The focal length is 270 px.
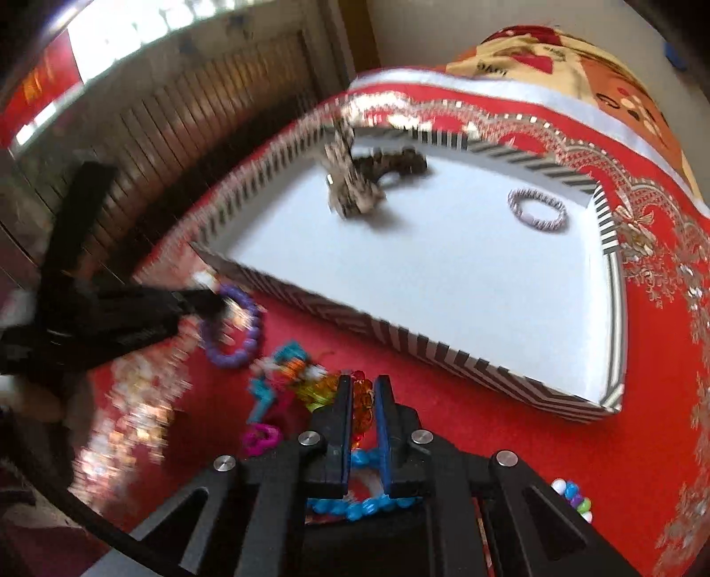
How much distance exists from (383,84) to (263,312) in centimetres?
42.5

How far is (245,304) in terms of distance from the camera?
200 millimetres

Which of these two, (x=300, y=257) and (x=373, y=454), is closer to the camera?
(x=373, y=454)

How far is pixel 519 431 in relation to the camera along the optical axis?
125 millimetres

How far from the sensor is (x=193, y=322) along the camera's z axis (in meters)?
0.208

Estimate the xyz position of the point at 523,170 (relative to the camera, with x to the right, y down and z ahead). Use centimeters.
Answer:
(16.8, -14.7, 21.2)

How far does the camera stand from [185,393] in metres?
0.175

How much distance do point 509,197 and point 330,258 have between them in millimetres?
171

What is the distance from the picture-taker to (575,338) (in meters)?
0.141

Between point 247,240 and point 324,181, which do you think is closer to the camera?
point 247,240

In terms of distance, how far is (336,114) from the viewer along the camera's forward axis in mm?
359

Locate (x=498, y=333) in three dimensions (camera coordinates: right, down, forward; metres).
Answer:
(0.089, 0.011, 0.156)

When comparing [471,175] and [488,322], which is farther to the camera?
[471,175]

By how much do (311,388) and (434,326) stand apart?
8.4 centimetres

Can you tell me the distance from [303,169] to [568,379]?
12.76 inches

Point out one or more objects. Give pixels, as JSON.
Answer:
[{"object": "multicoloured bead bracelet", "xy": [573, 499]}, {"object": "orange bead bracelet", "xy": [363, 402]}, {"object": "blue bead bracelet", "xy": [364, 504]}]

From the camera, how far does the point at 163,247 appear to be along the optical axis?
284mm

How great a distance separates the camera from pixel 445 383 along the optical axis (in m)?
0.148
